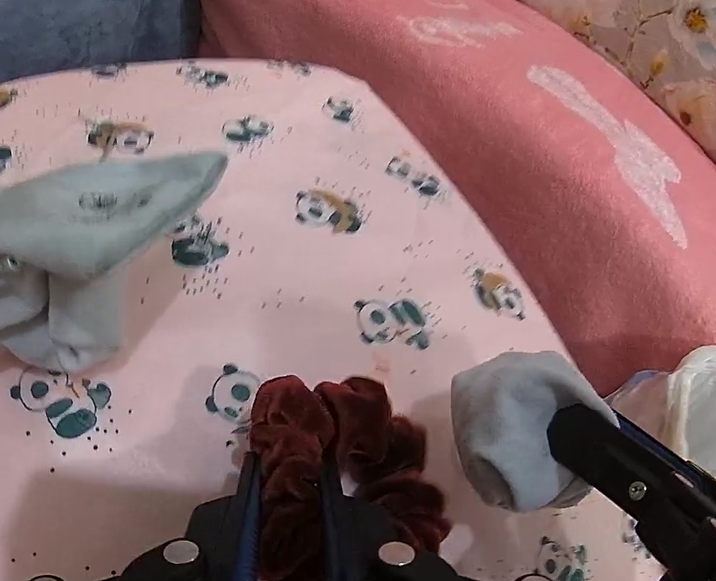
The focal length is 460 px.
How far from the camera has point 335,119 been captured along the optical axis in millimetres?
283

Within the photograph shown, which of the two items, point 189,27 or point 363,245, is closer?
point 363,245

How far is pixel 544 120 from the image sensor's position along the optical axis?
1.096 ft

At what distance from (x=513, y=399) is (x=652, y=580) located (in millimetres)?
179

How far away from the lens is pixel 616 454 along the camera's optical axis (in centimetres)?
10.6

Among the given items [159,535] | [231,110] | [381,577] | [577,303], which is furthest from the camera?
[577,303]

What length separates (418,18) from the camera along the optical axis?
361mm

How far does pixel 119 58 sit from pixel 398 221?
1.401ft

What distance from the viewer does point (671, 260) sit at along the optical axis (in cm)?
31.4

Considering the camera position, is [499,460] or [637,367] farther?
[637,367]

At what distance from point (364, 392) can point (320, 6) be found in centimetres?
38.1

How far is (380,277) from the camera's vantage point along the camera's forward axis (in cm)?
21.3

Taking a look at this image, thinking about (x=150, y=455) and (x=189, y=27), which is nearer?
(x=150, y=455)

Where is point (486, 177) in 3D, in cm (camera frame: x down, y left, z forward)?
(-9.7, -10.9, 36.8)

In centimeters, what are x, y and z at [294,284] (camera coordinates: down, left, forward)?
(-0.2, 2.6, 19.1)

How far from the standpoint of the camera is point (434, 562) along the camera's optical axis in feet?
0.237

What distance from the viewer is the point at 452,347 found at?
206 millimetres

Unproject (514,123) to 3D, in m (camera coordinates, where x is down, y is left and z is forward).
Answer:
(-0.135, -0.127, 0.335)

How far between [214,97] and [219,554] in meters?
0.255

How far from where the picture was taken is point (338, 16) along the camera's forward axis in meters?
0.367

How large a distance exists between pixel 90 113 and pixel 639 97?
0.874 meters

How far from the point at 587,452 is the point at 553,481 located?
0.016m

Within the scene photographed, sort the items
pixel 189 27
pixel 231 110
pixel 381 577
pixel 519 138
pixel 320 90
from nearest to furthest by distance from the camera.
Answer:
pixel 381 577
pixel 231 110
pixel 320 90
pixel 519 138
pixel 189 27
